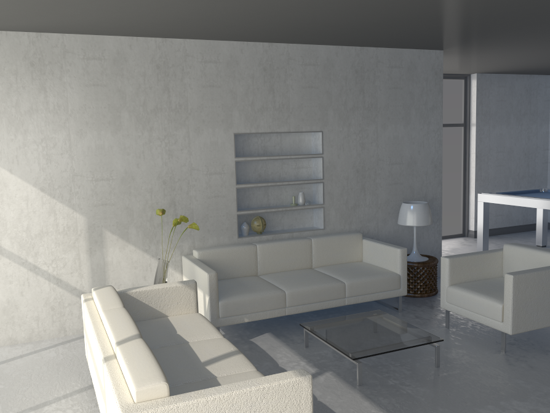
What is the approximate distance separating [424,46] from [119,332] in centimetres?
433

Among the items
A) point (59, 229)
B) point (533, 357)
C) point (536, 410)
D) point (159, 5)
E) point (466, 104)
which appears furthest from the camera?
point (466, 104)

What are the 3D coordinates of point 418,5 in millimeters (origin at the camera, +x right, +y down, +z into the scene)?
(1008, -1411, 3850)

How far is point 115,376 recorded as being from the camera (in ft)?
7.73

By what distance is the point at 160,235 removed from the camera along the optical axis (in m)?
4.86

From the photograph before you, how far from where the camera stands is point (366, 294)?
15.7 ft

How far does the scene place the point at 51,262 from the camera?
451cm

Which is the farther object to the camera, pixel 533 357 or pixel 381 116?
pixel 381 116

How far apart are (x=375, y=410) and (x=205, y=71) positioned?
10.4ft

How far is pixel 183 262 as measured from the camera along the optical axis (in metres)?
4.87

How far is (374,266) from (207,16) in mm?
2725

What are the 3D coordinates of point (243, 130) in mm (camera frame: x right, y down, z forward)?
(-289, -710, 5079)

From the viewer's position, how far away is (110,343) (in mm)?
2780

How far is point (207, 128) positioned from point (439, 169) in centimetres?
268

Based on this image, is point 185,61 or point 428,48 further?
point 428,48

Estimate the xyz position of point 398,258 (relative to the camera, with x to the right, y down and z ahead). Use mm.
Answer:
(1118, 466, 4931)

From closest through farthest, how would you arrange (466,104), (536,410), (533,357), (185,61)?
(536,410) → (533,357) → (185,61) → (466,104)

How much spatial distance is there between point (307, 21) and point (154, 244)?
2.29 metres

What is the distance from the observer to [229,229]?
511 centimetres

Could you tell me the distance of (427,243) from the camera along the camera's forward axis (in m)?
6.07

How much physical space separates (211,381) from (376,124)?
3636 millimetres

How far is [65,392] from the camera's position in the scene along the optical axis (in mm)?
3546

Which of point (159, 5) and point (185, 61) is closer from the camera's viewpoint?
point (159, 5)
